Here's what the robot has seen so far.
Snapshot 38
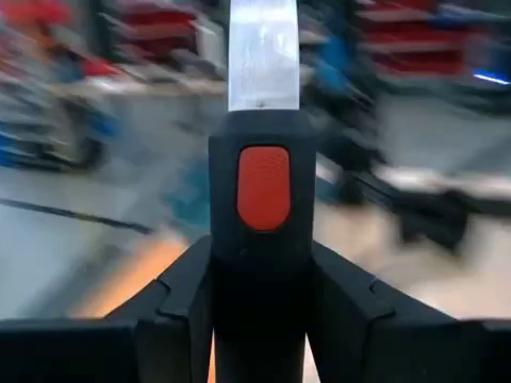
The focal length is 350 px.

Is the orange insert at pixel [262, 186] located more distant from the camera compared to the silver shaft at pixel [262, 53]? no
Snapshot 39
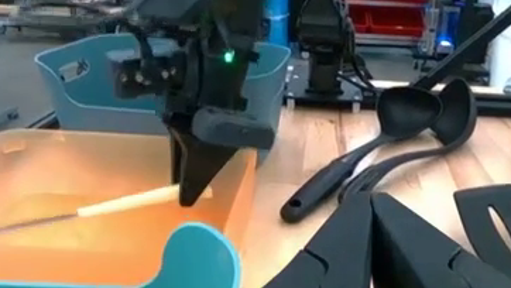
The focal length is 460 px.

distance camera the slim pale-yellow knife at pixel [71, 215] 45.8 centimetres
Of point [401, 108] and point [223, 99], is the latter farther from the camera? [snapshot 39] no
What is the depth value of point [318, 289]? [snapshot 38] 8.3 centimetres
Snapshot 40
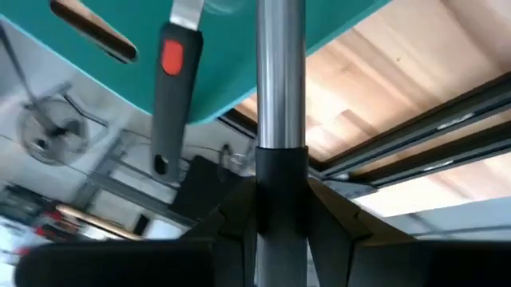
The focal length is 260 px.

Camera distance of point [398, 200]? 38.1 centimetres
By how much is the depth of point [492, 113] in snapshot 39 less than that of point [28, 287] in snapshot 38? 109.3 centimetres
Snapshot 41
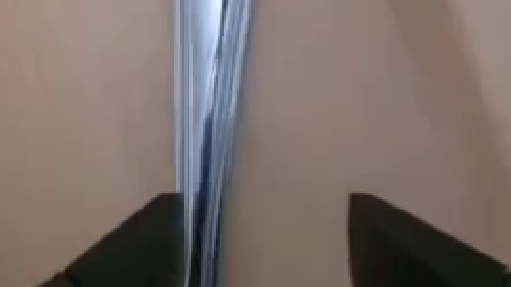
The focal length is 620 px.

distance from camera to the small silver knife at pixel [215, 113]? 14.3 centimetres
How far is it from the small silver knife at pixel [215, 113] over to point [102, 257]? 6.8 centimetres
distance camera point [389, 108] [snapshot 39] 65.8 centimetres
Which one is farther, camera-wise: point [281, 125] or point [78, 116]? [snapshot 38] point [78, 116]
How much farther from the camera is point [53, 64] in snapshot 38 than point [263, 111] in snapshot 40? 253.1 centimetres
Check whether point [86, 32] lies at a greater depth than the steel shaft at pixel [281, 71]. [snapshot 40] yes
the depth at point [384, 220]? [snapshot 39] 8.5 centimetres
